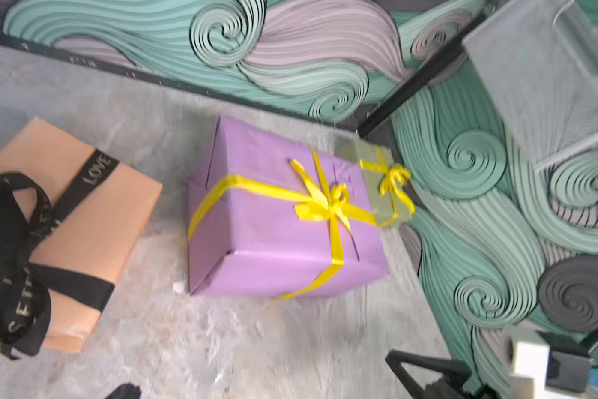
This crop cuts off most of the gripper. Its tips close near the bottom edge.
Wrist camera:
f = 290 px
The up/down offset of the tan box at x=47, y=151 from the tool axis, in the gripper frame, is 2.7 cm up.
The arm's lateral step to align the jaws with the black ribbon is 18.9 cm left.
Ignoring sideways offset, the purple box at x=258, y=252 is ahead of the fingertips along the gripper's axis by 18.4 cm.
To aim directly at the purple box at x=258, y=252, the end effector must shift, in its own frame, down.
